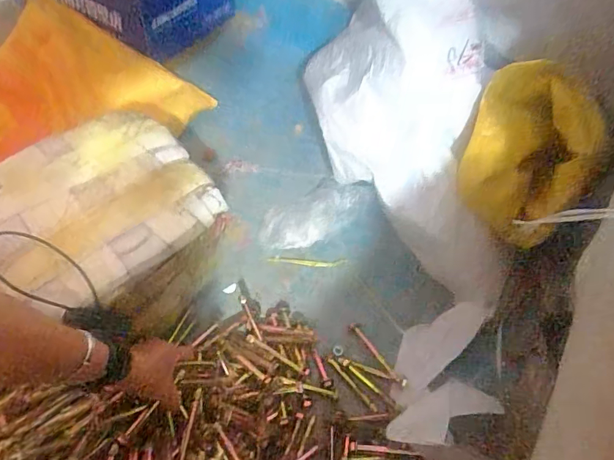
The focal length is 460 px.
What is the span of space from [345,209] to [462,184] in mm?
206

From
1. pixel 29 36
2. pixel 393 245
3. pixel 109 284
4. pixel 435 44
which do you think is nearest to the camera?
pixel 109 284

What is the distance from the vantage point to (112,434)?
550mm

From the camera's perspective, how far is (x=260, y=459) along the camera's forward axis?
58.2 cm

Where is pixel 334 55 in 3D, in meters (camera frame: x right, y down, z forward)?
(0.050, -0.320, 0.842)

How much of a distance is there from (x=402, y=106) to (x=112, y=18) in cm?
61.4

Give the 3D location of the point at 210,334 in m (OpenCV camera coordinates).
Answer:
(-0.144, 0.156, 0.683)

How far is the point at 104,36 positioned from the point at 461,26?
0.71 meters

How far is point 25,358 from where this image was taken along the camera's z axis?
0.46 metres

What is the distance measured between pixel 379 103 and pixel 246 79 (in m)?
0.51

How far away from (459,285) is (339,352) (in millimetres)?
233

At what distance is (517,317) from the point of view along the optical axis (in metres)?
0.74

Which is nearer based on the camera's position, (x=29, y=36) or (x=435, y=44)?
(x=435, y=44)

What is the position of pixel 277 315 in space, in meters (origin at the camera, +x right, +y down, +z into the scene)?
(-0.046, 0.135, 0.720)

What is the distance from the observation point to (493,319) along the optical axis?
0.75m

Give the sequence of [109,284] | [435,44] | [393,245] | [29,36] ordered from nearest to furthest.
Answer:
[109,284] → [435,44] → [393,245] → [29,36]

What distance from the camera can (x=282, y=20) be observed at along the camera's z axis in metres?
1.08

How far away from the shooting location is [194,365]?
24.24 inches

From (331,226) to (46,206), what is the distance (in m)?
0.44

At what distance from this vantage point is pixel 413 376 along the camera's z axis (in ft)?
2.25

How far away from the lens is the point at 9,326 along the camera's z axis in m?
0.44

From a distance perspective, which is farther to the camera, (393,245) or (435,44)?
(393,245)

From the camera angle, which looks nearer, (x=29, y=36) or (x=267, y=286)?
(x=267, y=286)
